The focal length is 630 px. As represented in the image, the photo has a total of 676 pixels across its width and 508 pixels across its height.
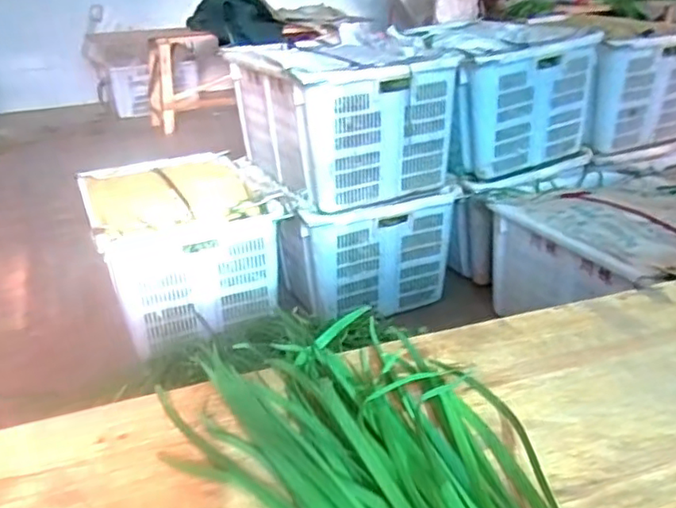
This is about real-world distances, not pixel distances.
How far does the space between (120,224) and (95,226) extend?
2.59 inches

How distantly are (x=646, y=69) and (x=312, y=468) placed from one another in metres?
1.97

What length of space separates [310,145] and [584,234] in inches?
27.49

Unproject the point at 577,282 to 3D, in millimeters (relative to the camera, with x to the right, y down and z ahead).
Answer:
(577, 68, 1517)

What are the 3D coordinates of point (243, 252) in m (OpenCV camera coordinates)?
(-0.256, -0.005, 1.698)

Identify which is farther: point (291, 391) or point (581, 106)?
point (581, 106)

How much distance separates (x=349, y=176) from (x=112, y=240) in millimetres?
619

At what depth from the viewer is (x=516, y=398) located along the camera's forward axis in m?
0.54

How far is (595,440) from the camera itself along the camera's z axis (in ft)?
1.62

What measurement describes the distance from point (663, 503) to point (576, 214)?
4.009 ft

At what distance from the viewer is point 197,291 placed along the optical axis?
1665mm

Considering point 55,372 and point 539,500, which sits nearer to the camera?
point 539,500

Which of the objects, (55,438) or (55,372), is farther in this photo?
(55,372)

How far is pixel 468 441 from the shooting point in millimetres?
475

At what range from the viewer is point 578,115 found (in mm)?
1973

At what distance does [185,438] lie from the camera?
50.7 centimetres

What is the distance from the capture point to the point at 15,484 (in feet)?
1.56

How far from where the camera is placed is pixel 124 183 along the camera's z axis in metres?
1.86

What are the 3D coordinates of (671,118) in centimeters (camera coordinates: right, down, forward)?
(116.7, -47.3, 220.0)

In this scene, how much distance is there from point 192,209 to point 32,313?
739 millimetres

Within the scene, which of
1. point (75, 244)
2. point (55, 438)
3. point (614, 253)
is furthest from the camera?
point (75, 244)

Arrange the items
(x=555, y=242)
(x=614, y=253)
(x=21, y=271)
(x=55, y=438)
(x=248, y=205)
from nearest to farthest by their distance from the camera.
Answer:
(x=55, y=438), (x=614, y=253), (x=555, y=242), (x=248, y=205), (x=21, y=271)

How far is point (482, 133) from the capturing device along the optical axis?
72.49 inches
